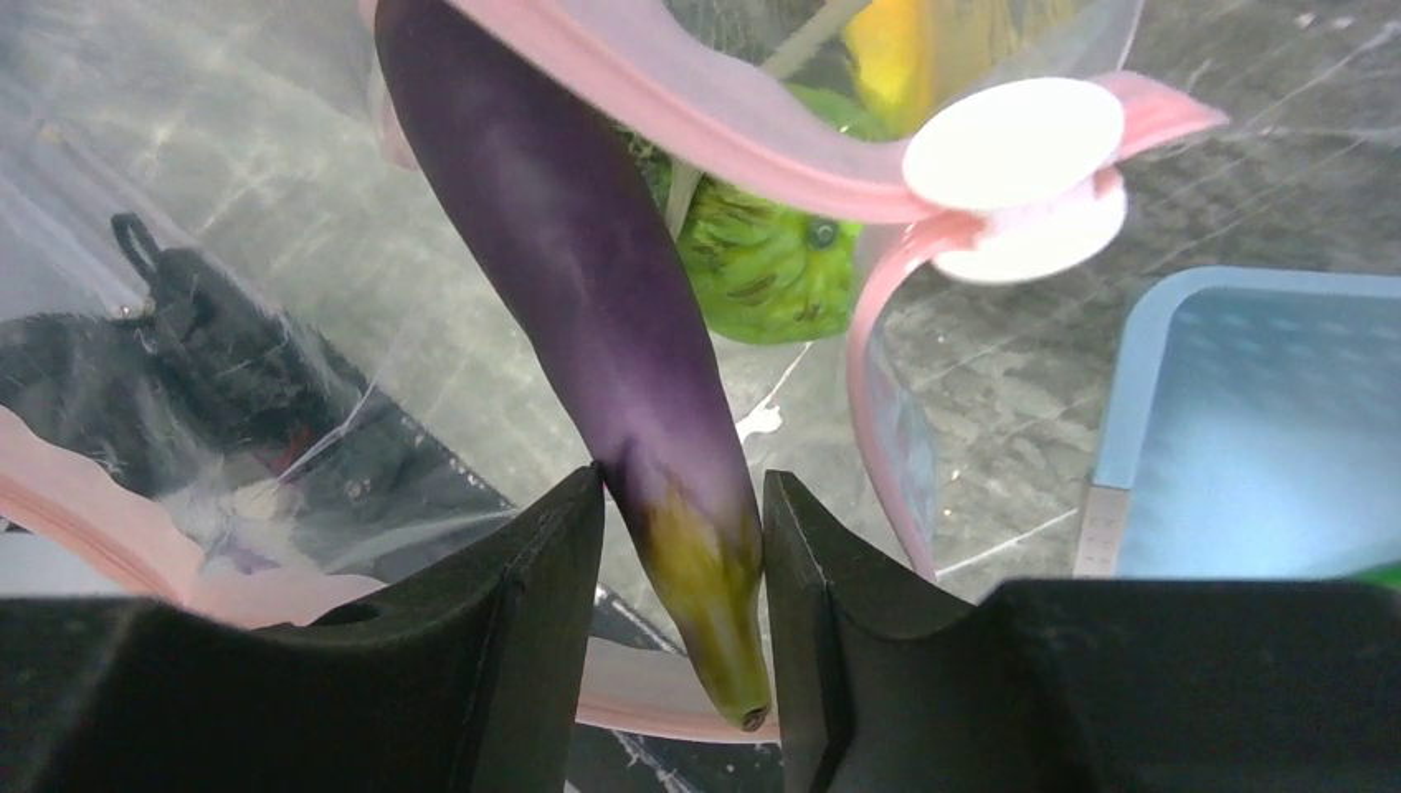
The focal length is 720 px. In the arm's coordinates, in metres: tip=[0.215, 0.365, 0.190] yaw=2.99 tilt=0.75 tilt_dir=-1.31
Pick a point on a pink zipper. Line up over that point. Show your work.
Pink zipper: at (726, 139)
Going straight down, the gripper lands at: (685, 483)
Gap right in the picture ≈ 0.021 m
Gap up in the picture ≈ 0.063 m
Picture right, in the arm's axes = (cos(yaw), sin(yaw)) = (cos(2.99), sin(2.99)) = (-0.989, 0.151)
Picture up, in the arm's axes = (-sin(yaw), cos(yaw)) = (-0.151, -0.989)
Move = gap right × picture right + gap up × picture up = 0.021 × (-0.989, 0.151) + 0.063 × (-0.151, -0.989) = (-0.030, -0.059) m
Target = tip + move = (0.215, 0.365) + (-0.030, -0.059) = (0.185, 0.306) m
Distance to move = √((-0.030)² + (-0.059)²) = 0.066 m
Lined up before the move (within 0.02 m)? 0.066 ≥ 0.02, so no
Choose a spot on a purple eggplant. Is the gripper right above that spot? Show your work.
Purple eggplant: at (560, 250)
Going straight down, the gripper lands at: (685, 483)
Gap right in the picture ≈ -0.018 m
Gap up in the picture ≈ 0.048 m
Picture right, in the arm's axes = (cos(yaw), sin(yaw)) = (cos(2.99), sin(2.99)) = (-0.989, 0.151)
Picture up, in the arm's axes = (-sin(yaw), cos(yaw)) = (-0.151, -0.989)
Move = gap right × picture right + gap up × picture up = -0.018 × (-0.989, 0.151) + 0.048 × (-0.151, -0.989) = (0.011, -0.050) m
Target = tip + move = (0.215, 0.365) + (0.011, -0.050) = (0.226, 0.315) m
Distance to move = √(0.011² + (-0.050)²) = 0.051 m
Lined up (within 0.02 m)? 0.051 ≥ 0.02, so no
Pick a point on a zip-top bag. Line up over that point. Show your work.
Zip-top bag: at (232, 200)
Going straight down, the gripper lands at: (685, 483)
Gap right in the picture ≈ -0.354 m
Gap up in the picture ≈ 0.078 m
Picture right, in the arm's axes = (cos(yaw), sin(yaw)) = (cos(2.99), sin(2.99)) = (-0.989, 0.151)
Picture up, in the arm's axes = (-sin(yaw), cos(yaw)) = (-0.151, -0.989)
Move = gap right × picture right + gap up × picture up = -0.354 × (-0.989, 0.151) + 0.078 × (-0.151, -0.989) = (0.338, -0.131) m
Target = tip + move = (0.215, 0.365) + (0.338, -0.131) = (0.553, 0.234) m
Distance to move = √(0.338² + (-0.131)²) = 0.362 m
Lined up before the move (within 0.02 m)? 0.362 ≥ 0.02, so no
